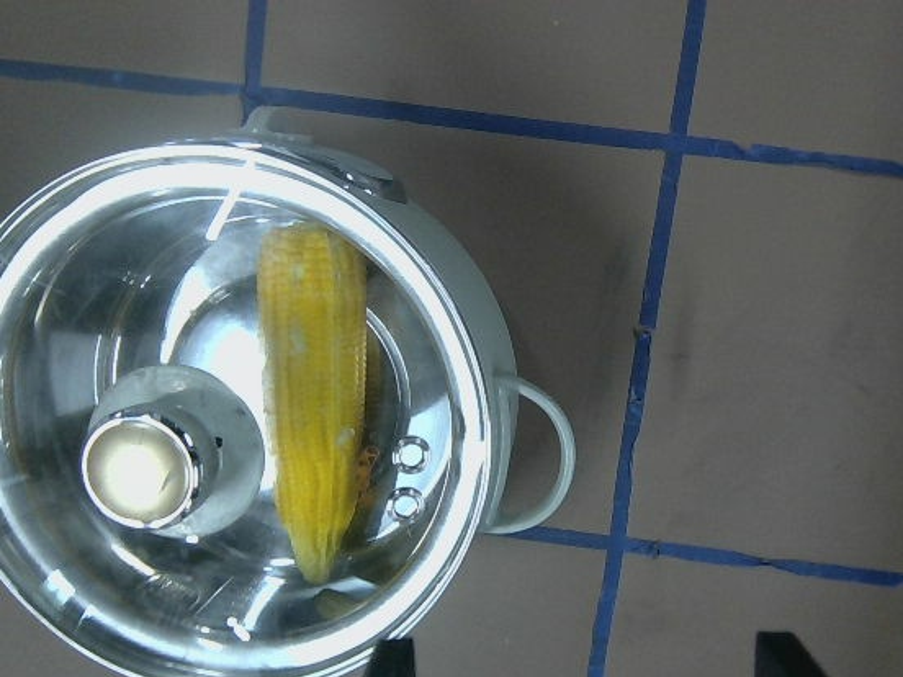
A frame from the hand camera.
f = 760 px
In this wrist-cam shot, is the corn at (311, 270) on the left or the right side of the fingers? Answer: Left
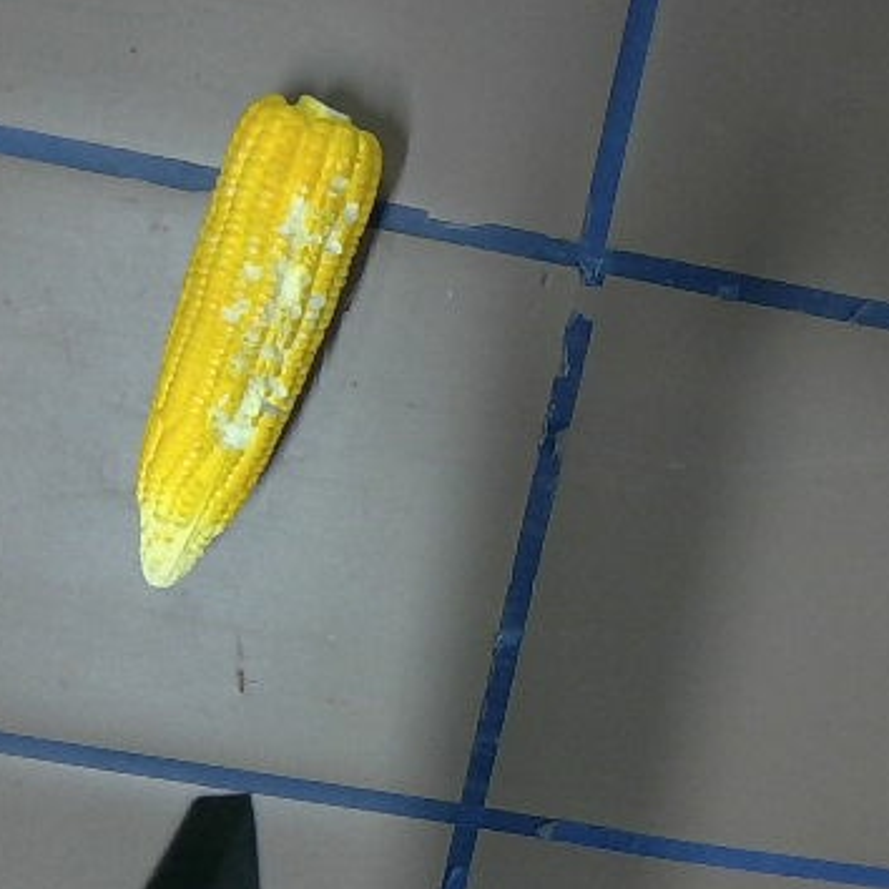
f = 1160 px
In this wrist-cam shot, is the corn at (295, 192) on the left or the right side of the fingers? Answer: Left
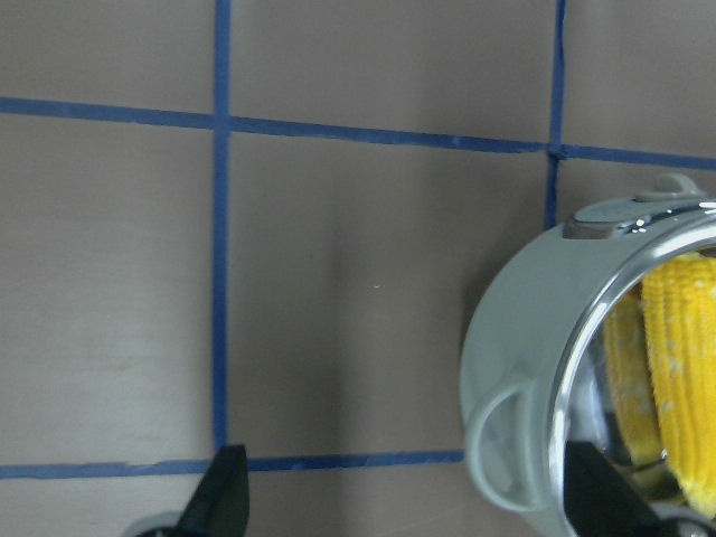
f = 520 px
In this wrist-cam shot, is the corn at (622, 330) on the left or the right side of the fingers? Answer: Right
